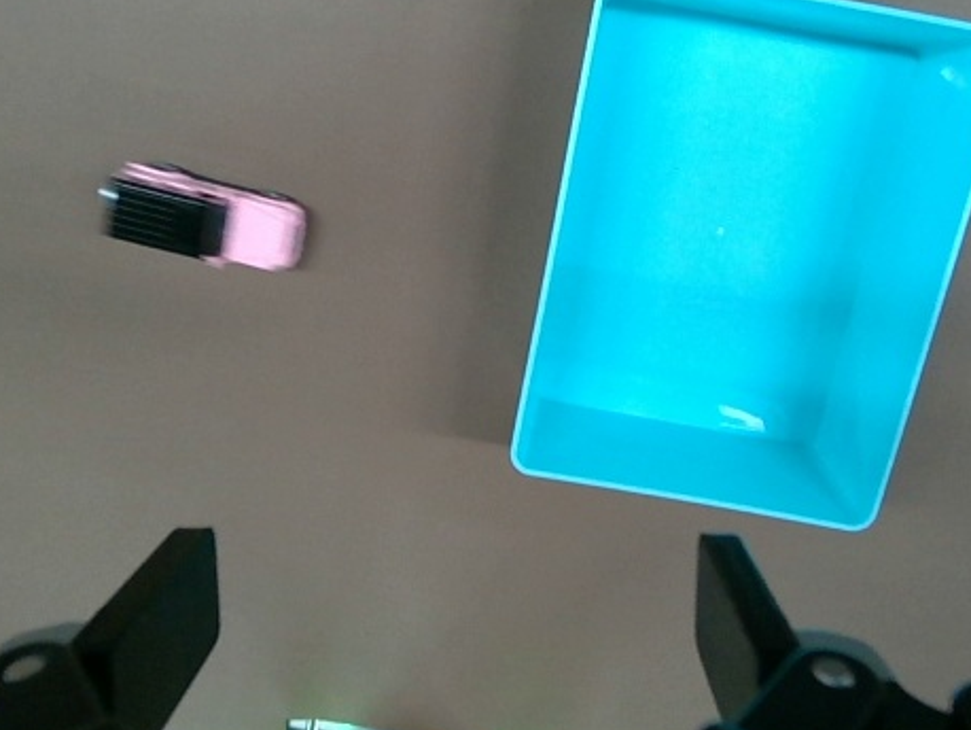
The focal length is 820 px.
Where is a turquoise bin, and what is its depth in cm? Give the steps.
Pixel: (774, 162)
Opposite edges: (555, 212), (947, 285)
Span in the image = √((947 − 555)² + (285 − 212)²) = 399 px
Real span ≈ 25.7 cm
Depth = focal length × real span ÷ span in the image = 820 × 25.7 ÷ 399 = 52.8 cm
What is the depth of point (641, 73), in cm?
56.5
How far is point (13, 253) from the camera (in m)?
0.617
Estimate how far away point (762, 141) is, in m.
0.572
